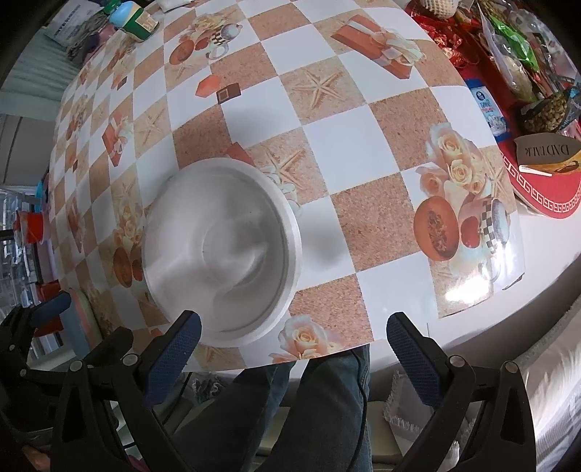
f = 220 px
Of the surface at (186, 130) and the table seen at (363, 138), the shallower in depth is the table seen at (363, 138).
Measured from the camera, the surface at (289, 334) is 7.5 inches away.
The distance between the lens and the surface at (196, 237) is 7.0 inches.
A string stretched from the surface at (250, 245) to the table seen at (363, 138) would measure 5.0 inches.
